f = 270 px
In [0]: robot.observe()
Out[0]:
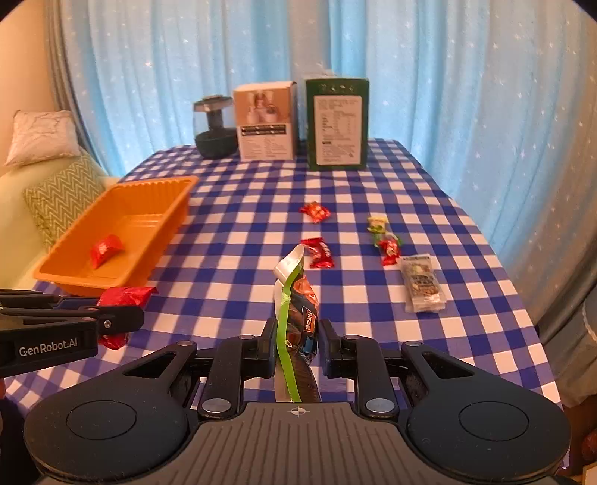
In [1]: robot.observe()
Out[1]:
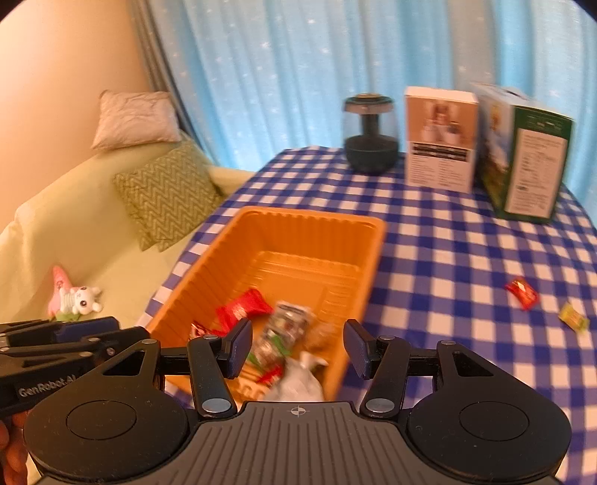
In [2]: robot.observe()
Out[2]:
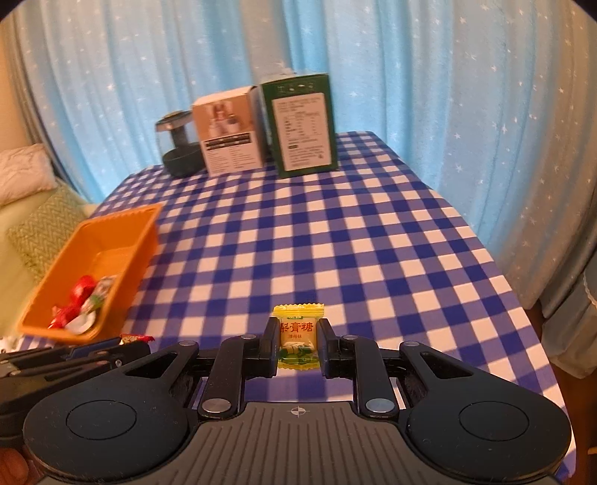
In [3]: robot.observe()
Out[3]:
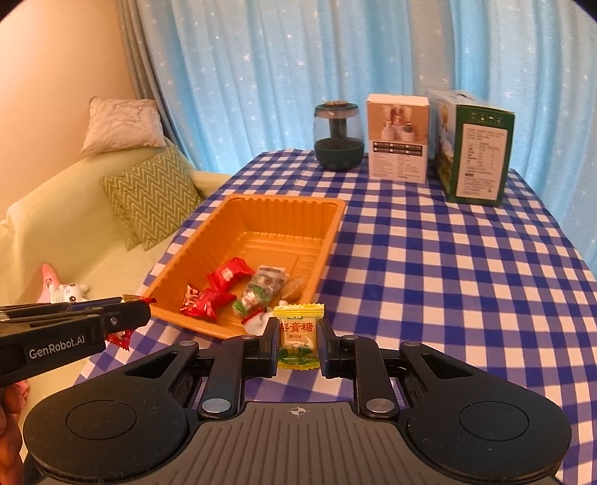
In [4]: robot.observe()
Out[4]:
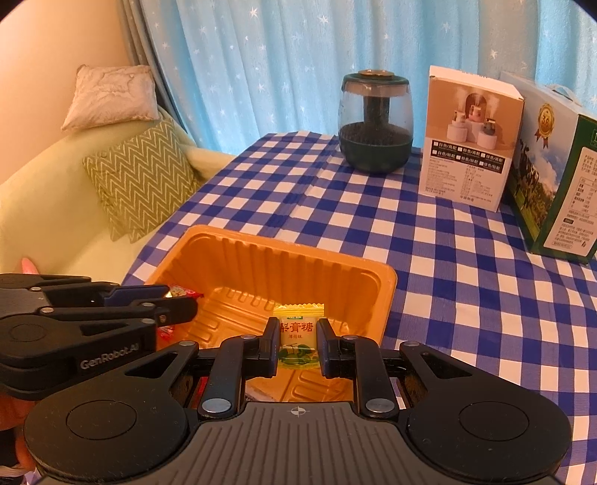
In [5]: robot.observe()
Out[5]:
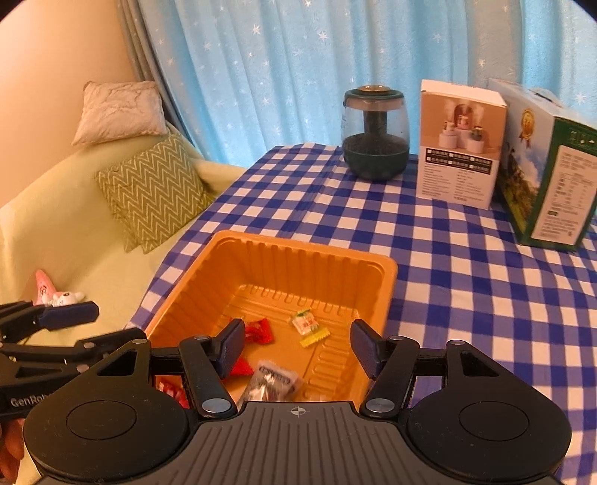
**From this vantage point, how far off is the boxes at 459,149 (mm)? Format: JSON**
{"value_mm": 348}

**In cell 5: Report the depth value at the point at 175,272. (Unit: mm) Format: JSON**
{"value_mm": 392}

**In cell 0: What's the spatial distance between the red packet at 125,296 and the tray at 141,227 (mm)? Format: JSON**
{"value_mm": 342}

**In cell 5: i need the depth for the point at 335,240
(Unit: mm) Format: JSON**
{"value_mm": 389}

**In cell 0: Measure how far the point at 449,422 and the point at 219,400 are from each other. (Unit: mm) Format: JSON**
{"value_mm": 53}

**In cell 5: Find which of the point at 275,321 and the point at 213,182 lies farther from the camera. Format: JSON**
{"value": "point at 213,182"}

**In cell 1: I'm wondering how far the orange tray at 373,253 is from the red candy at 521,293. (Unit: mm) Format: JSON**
{"value_mm": 211}

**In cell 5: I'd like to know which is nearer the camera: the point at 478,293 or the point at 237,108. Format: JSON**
{"value": "point at 478,293"}

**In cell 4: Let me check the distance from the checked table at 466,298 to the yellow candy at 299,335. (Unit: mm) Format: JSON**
{"value_mm": 216}

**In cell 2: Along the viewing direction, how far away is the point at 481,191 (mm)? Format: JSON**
{"value_mm": 771}

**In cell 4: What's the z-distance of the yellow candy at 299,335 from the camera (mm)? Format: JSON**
{"value_mm": 138}

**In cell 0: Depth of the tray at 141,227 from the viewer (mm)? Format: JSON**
{"value_mm": 463}

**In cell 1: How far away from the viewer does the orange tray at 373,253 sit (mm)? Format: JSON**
{"value_mm": 303}

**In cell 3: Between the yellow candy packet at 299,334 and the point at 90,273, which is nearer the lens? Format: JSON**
{"value": "yellow candy packet at 299,334"}

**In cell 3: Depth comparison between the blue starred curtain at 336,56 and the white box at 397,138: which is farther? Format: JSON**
{"value": "blue starred curtain"}

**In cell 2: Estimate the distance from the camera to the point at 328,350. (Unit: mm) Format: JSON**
{"value_mm": 98}

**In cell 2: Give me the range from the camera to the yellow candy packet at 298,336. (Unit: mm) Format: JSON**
{"value_mm": 137}

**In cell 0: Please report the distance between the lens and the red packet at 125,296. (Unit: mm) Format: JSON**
{"value_mm": 175}

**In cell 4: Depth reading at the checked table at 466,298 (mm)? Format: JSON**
{"value_mm": 258}

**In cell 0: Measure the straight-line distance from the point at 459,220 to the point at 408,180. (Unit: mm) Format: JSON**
{"value_mm": 153}

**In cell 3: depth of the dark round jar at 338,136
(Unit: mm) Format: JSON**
{"value_mm": 622}

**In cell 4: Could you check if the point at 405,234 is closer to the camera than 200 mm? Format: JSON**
{"value": false}

